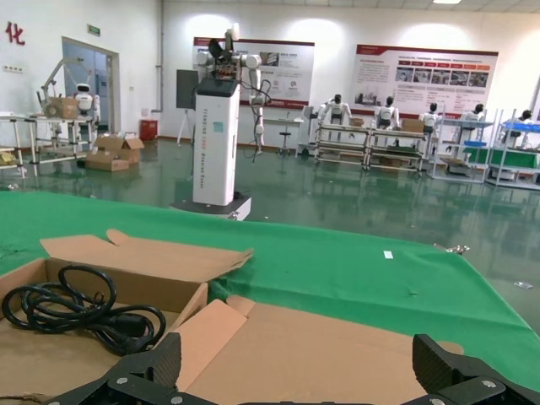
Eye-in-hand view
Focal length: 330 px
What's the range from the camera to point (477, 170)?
221.0 inches
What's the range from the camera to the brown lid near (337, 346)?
15.7 inches
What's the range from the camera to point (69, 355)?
14.5 inches
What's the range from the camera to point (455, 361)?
4.8 inches
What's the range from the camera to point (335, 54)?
244.2 inches
